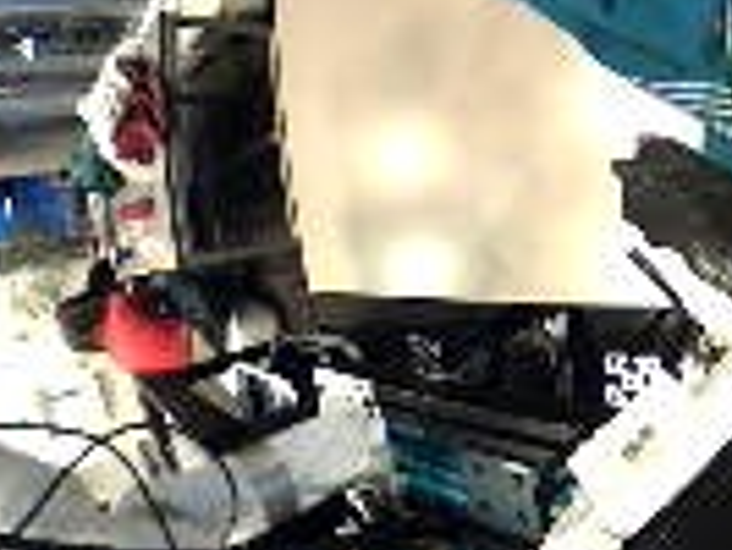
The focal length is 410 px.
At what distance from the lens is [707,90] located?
19.2 cm

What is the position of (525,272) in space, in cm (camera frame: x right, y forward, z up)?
(15.1, 37.8, 0.1)

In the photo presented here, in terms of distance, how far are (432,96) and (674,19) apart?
10.99 inches

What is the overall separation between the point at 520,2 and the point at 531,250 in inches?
9.42

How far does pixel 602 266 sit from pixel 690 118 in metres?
0.143

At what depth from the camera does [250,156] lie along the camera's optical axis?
222.5 centimetres

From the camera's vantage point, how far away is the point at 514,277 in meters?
0.389

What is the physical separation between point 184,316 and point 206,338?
15.7 cm

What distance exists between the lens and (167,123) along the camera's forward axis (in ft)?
4.481

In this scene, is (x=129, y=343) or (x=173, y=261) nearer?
(x=173, y=261)

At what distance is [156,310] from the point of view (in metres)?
2.096

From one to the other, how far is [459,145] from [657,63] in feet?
0.736

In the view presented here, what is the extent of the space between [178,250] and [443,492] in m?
1.300

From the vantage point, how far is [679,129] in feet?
0.790

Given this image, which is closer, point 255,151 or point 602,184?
point 602,184

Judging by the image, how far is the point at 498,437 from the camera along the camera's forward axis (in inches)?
15.11

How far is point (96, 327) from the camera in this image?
2029 millimetres

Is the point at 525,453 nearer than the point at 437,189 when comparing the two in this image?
Yes

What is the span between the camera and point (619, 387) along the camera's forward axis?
31.9 centimetres

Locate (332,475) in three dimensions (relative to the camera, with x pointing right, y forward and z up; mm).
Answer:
(-47, 493, -243)

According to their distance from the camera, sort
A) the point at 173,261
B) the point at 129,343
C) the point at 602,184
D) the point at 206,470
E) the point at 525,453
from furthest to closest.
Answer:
the point at 129,343 → the point at 173,261 → the point at 206,470 → the point at 525,453 → the point at 602,184

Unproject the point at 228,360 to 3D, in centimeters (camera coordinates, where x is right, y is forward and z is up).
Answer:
(-47.3, 143.0, -29.1)

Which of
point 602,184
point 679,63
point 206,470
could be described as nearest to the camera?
point 679,63
